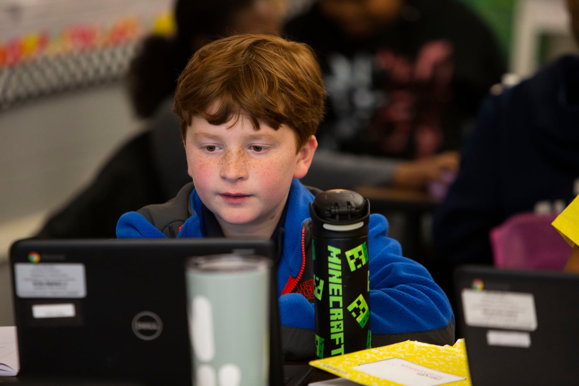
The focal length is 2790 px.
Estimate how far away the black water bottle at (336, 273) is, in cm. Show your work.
Endpoints: (339, 189), (340, 354)
Real span ≈ 14.5 cm
Span in pixels = √((340 − 339)² + (354 − 189)²) = 165 px
Distance = focal length × real span / span in pixels = 2790 × 14.5 / 165 = 245.2 cm
